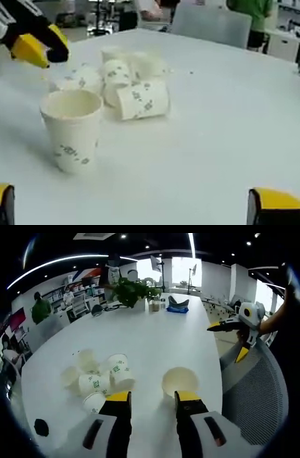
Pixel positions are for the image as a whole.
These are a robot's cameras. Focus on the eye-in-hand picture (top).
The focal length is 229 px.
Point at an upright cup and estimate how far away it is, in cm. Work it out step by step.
Location: (72, 131)
Edges: (48, 131), (99, 131)
Size in pixels = 99 - 48 = 51 px
True size ≈ 5.7 cm
Depth = focal length * true size / size in pixels = 229 * 5.7 / 51 = 25.6 cm
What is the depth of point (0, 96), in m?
0.443
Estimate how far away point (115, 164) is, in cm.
28.9
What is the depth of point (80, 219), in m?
0.202
